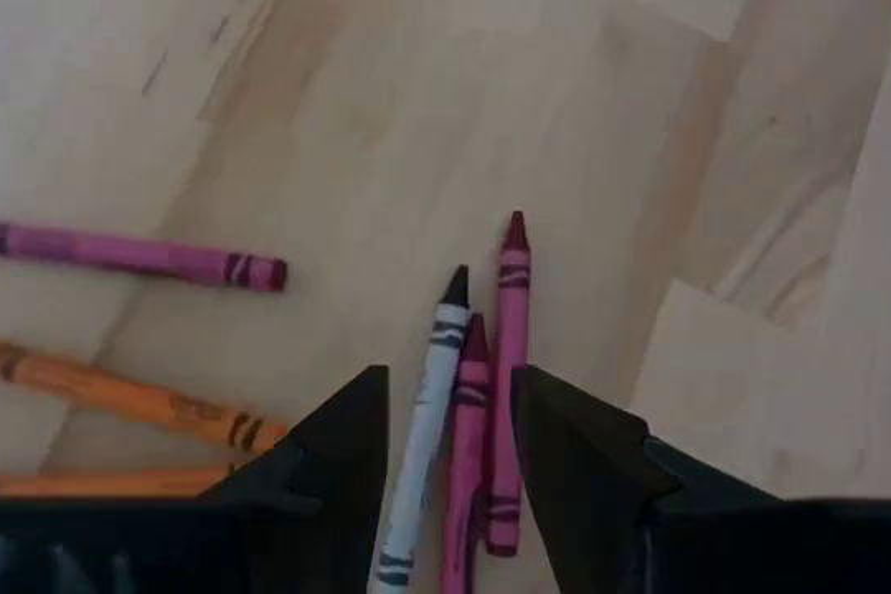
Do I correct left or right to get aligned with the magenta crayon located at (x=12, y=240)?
Left.
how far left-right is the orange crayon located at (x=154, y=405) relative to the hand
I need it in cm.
Left: 7.4 cm.
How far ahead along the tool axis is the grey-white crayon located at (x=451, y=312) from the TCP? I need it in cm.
3.6 cm.
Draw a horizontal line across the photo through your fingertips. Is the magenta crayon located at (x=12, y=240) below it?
No.
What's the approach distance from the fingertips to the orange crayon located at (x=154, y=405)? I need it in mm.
19 mm.
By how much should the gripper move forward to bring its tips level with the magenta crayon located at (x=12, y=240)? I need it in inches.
1.4 in.
